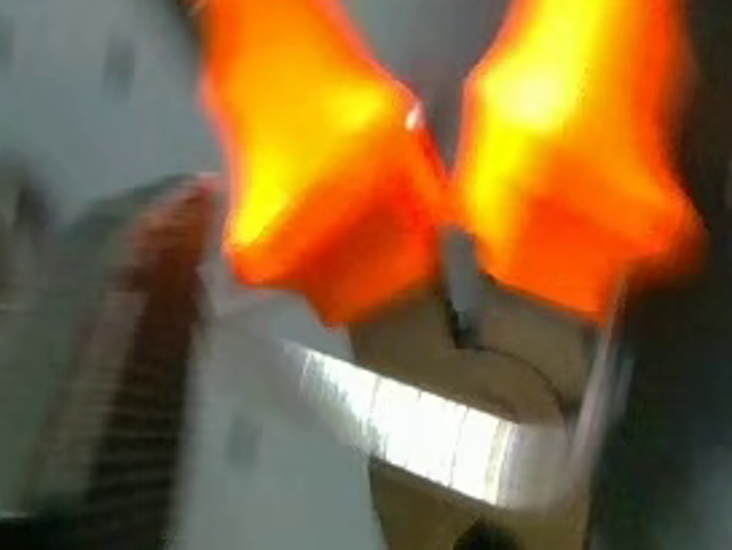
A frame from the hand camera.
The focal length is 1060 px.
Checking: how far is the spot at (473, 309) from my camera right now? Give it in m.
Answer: 0.109
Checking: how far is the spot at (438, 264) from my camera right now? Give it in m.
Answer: 0.107
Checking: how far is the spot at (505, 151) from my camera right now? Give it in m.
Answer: 0.088
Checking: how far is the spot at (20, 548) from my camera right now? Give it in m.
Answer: 0.063
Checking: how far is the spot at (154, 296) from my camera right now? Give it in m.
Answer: 0.080
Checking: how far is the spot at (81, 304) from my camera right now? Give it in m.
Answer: 0.076
